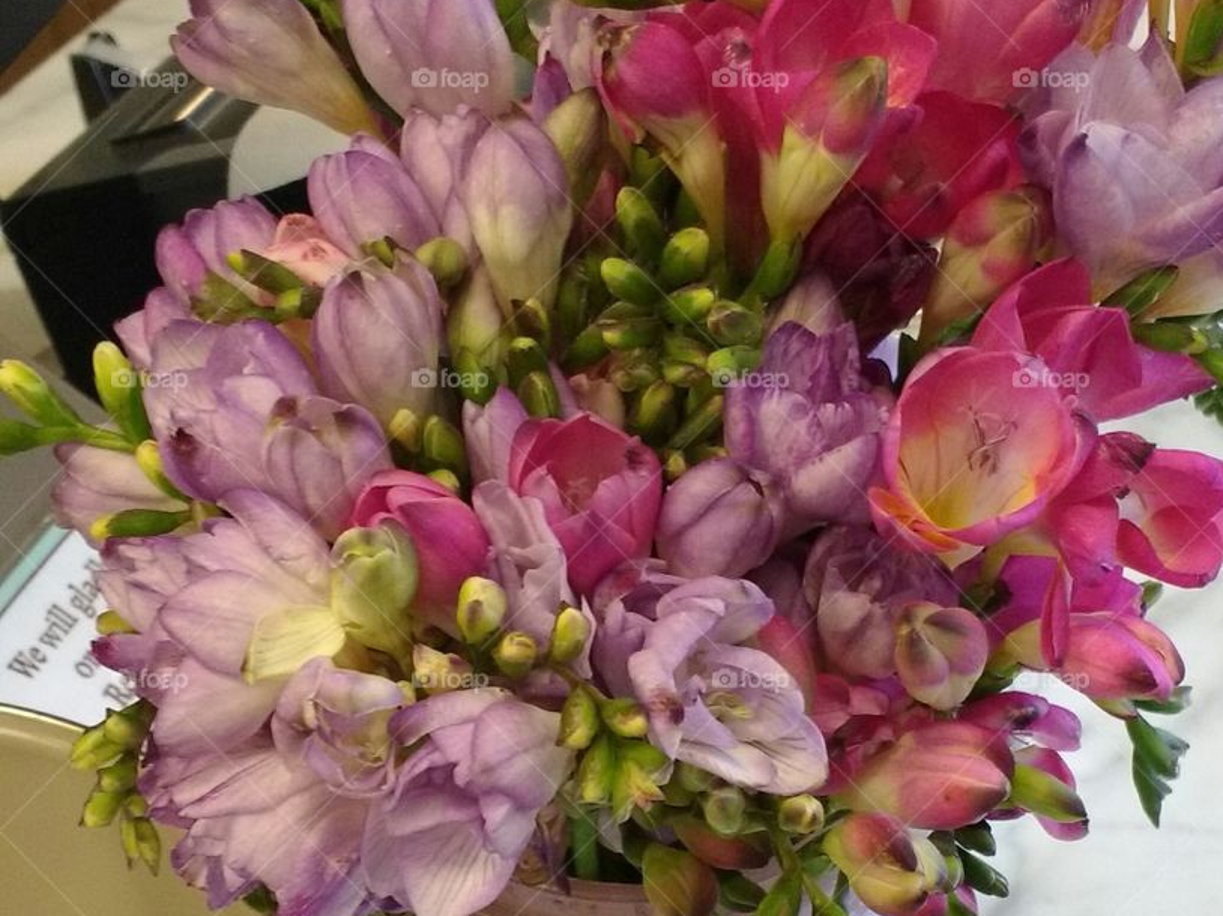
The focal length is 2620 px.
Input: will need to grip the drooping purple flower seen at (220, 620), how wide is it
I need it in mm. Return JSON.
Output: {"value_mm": 46}
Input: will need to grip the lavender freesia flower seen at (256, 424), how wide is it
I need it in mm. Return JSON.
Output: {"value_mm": 30}
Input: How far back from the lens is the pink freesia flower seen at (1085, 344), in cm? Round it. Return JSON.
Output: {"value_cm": 45}
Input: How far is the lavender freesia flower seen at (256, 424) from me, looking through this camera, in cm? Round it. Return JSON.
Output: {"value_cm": 45}
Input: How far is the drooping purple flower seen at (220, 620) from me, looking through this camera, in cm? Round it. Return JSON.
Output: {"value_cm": 44}
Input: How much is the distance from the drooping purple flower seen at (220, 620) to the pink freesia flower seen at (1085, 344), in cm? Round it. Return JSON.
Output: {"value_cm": 16}
